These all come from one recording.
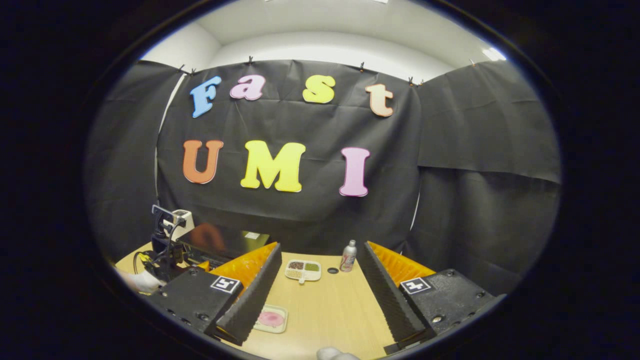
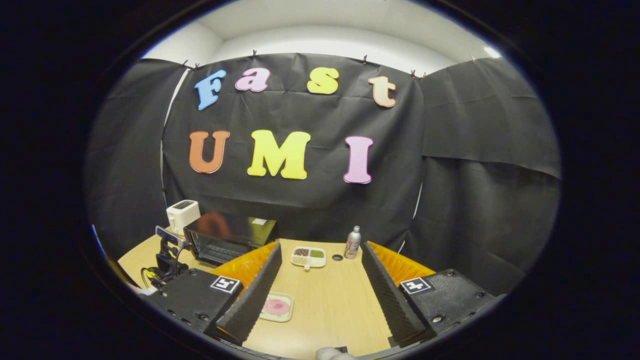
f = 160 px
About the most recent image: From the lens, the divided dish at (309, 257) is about 25.4 inches away.
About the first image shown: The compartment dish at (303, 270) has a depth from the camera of 23.9 inches.
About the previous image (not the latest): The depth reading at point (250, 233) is 22.9 inches.
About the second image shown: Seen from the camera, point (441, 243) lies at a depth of 21.8 inches.
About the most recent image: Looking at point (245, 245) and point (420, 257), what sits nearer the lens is point (245, 245).
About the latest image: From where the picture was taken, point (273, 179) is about 33.2 inches away.
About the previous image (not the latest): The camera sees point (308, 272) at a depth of 23.2 inches.
